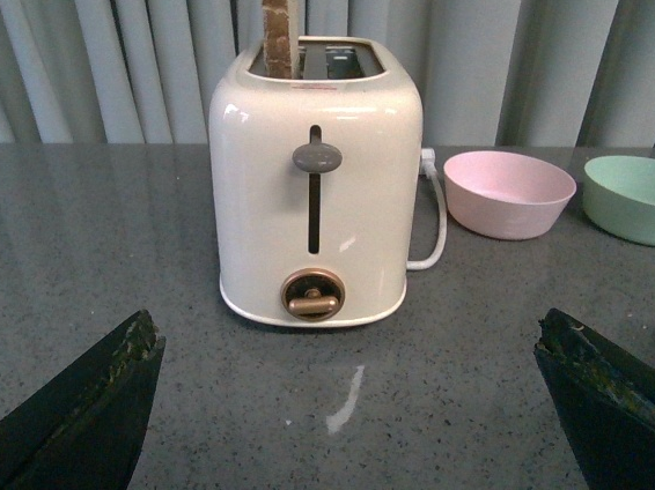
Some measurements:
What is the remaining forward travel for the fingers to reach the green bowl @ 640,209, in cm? Approximately 26.5 centimeters.
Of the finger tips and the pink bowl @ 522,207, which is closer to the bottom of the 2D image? The finger tips are closer to the bottom edge than the pink bowl @ 522,207.
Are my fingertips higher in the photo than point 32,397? Yes.
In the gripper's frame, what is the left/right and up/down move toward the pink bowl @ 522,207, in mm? You'd move 179 millimeters right and 115 millimeters down.
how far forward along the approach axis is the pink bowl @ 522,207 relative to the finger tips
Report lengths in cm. Close to 26.1 centimeters.
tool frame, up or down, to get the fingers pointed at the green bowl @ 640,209 The gripper should go down.
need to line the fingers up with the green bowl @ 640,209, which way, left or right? Going by the photo, right.
